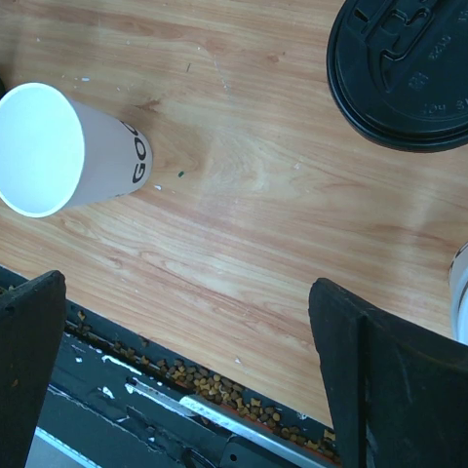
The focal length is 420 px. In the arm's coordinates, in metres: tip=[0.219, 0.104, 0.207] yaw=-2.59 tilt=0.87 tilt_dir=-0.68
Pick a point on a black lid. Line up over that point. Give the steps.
Black lid: pixel (439, 60)
Spot straight below the gripper: (289, 238)
Gap right in the image ~ 0.086 m
Gap up in the image ~ 0.088 m
Image right, in the arm's axes = (cos(yaw), sin(yaw)) = (cos(-2.59), sin(-2.59)) = (-0.852, -0.524)
Image up, in the arm's axes = (-sin(yaw), cos(yaw)) = (0.524, -0.852)
Move = gap right * image right + gap up * image up = 0.086 * (-0.852, -0.524) + 0.088 * (0.524, -0.852) = (-0.027, -0.120) m
Goal = tip + move = (0.219, 0.104) + (-0.027, -0.120) = (0.192, -0.016) m
Length of the move = sqrt((-0.027)**2 + (-0.120)**2) = 0.123 m
Lined up to begin with (within 0.02 m)? 0.123 >= 0.02, so no
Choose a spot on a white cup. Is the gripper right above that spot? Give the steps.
White cup: pixel (68, 156)
Spot straight below the gripper: (289, 238)
Gap right in the image ~ -0.128 m
Gap up in the image ~ 0.059 m
Image right, in the arm's axes = (cos(yaw), sin(yaw)) = (cos(-2.59), sin(-2.59)) = (-0.852, -0.524)
Image up, in the arm's axes = (-sin(yaw), cos(yaw)) = (0.524, -0.852)
Move = gap right * image right + gap up * image up = -0.128 * (-0.852, -0.524) + 0.059 * (0.524, -0.852) = (0.140, 0.017) m
Goal = tip + move = (0.219, 0.104) + (0.140, 0.017) = (0.359, 0.121) m
Length of the move = sqrt(0.140**2 + 0.017**2) = 0.141 m
Lined up (within 0.02 m)? 0.141 >= 0.02, so no
